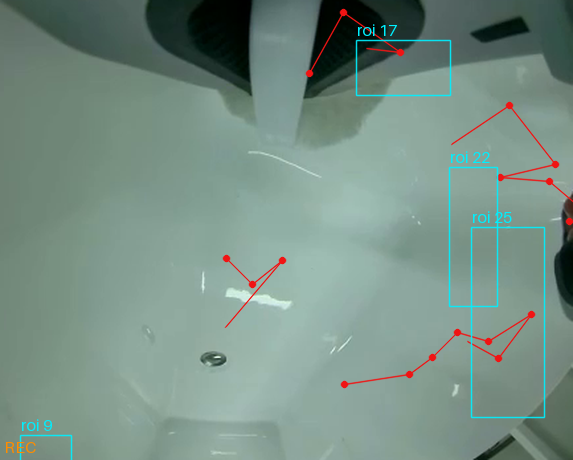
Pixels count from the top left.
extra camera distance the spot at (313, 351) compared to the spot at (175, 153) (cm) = 27.9
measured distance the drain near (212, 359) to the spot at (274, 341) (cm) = 16.8
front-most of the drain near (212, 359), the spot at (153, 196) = spot at (153, 196)
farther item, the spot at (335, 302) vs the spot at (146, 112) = spot at (335, 302)
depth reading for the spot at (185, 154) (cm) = 26.5
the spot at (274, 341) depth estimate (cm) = 48.4
